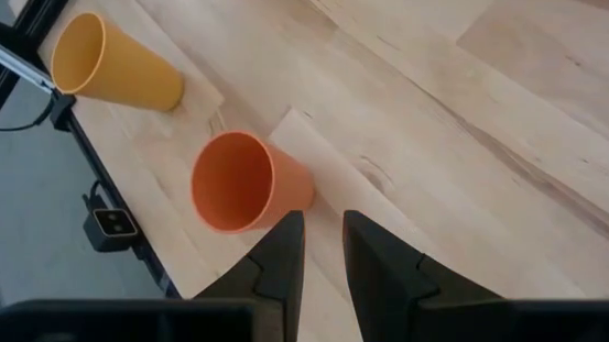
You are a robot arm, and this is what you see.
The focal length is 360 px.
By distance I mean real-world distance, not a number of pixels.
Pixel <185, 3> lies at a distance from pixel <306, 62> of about 21.5 centimetres.
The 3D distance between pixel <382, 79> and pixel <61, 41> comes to 33.6 centimetres.
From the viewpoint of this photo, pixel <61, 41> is 36.1 centimetres away.
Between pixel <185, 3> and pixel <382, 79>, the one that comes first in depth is pixel <382, 79>.
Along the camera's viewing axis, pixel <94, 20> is 35.0 centimetres out.
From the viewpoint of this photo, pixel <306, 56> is 37.5 centimetres away.
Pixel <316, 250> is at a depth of 34.2 centimetres.
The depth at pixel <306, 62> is 37.4 centimetres.
